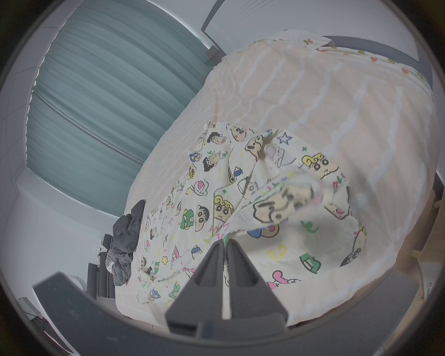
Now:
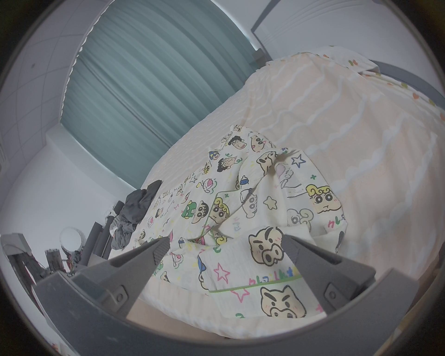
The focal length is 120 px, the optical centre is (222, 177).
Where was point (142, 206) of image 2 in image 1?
[132, 231]
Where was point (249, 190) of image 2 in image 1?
[246, 179]
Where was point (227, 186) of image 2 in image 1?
[221, 182]
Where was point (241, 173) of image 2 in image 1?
[232, 166]
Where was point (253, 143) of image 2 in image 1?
[235, 134]
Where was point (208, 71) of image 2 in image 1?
[165, 78]
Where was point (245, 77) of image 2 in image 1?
[203, 76]
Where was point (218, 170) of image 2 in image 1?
[205, 170]
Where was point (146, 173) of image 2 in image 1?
[125, 197]
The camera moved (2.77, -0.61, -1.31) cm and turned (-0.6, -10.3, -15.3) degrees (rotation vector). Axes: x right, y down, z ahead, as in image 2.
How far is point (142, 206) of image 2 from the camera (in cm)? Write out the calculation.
Match in image 1: (132, 231)
Lens distortion: too large to triangulate
Depth ≈ 58.4 cm
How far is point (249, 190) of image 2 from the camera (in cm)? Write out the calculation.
Match in image 1: (246, 179)
Lens distortion: small
With the camera's turn undone = (246, 179) rotated by (0.6, 10.3, 15.3) degrees = (268, 187)
Shift in x = 268 − 249 = 19 px
Pixels from centre = 268 − 222 = 46 px
Depth = (focal length × move right − pixels from centre × move ahead) / shift = (120 × 2.77 − 46 × (-1.31)) / 19 = (332.4 − (-60.26)) / 19 = 392.66 / 19 = 20.7 cm
